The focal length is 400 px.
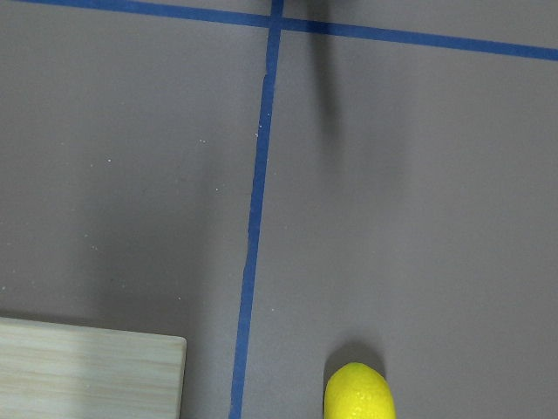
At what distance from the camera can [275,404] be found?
33.7cm

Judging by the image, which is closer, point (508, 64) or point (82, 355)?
point (82, 355)

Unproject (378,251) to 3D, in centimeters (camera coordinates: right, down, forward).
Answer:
(8.3, 3.7, 34.1)

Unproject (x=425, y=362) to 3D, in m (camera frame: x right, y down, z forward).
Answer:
(0.123, 0.131, 0.341)

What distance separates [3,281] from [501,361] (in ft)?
1.389

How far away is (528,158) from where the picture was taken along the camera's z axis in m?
0.345

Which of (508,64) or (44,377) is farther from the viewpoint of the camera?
(508,64)

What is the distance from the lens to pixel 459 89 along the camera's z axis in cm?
34.3

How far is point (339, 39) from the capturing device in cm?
34.1

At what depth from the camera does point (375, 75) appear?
1.120 feet

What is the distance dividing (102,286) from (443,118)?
0.319 meters

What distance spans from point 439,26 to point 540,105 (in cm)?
11.0

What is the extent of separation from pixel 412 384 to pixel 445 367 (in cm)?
3.1

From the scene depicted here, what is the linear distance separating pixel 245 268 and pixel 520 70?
290 mm

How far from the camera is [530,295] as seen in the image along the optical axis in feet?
1.129

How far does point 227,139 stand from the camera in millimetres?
338

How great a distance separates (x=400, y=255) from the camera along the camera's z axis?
341mm

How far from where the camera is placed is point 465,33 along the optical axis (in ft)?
1.129

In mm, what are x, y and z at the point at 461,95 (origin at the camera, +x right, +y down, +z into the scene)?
(155, -96, 343)

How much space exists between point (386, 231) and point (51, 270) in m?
0.282
